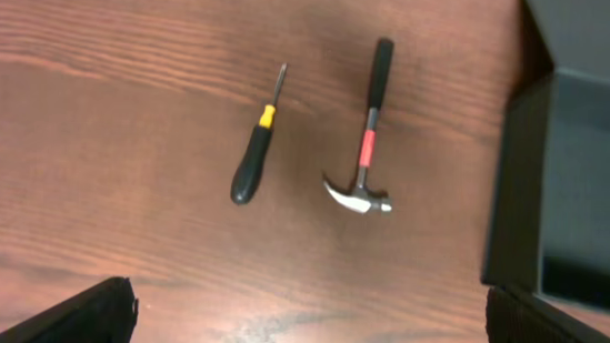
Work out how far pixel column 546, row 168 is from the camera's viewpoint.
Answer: 27.6 centimeters
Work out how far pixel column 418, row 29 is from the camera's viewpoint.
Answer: 38.7 centimeters
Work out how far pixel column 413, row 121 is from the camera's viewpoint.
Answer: 36.4 centimeters
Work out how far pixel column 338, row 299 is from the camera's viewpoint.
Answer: 32.7 centimeters
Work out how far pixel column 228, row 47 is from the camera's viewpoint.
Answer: 38.4 centimeters
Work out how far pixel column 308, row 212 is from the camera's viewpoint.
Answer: 34.5 centimeters
